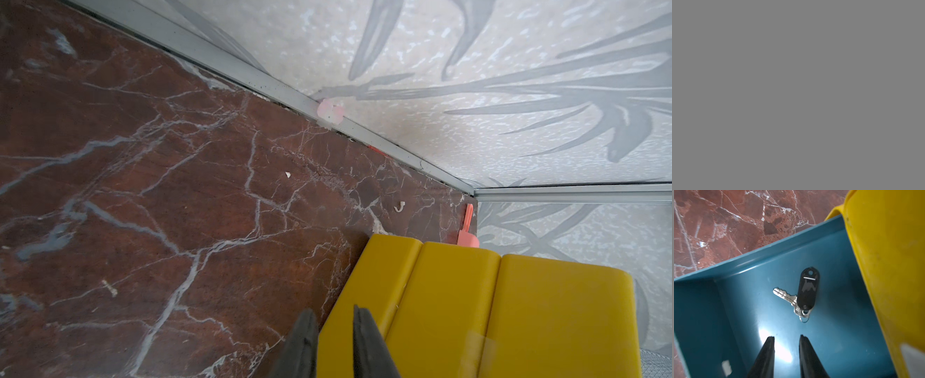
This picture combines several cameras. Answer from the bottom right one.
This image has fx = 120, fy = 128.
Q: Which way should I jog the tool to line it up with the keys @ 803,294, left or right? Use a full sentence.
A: To line up with the keys @ 803,294, the gripper must shift right.
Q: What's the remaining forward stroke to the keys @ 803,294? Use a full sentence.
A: Projected onto the approach axis, the distance from the fingertips to the keys @ 803,294 comes to 57 millimeters.
